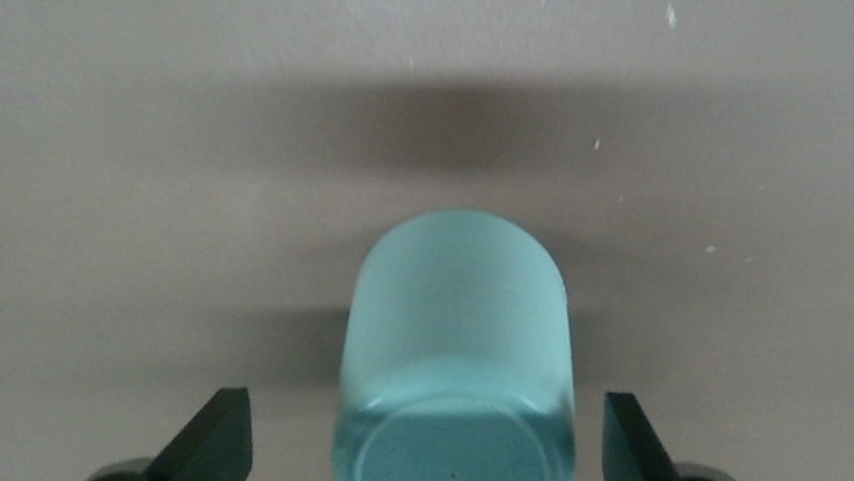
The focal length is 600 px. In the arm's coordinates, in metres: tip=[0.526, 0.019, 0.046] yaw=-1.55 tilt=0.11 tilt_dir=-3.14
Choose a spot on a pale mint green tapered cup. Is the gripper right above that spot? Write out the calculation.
Pale mint green tapered cup: pixel (454, 433)
Going straight down, the gripper lands at: (434, 407)
Error right in the image ≈ 0.007 m
Error up in the image ≈ 0.017 m, ignoring height (the point only appears below the landing spot because of the viewpoint)
Image right, in the arm's axes = (cos(yaw), sin(yaw)) = (cos(-1.55), sin(-1.55)) = (0.021, -1.000)
Image up, in the arm's axes = (-sin(yaw), cos(yaw)) = (1.000, 0.021)
Move = error right × image right + error up × image up = 0.007 × (0.021, -1.000) + 0.017 × (1.000, 0.021) = (0.017, -0.007) m
Target = tip + move = (0.526, 0.019) + (0.017, -0.007) = (0.543, 0.012) m
Distance to move = √(0.017² + (-0.007)²) = 0.018 m
Lined up (within 0.02 m)? 0.018 < 0.02, so yes
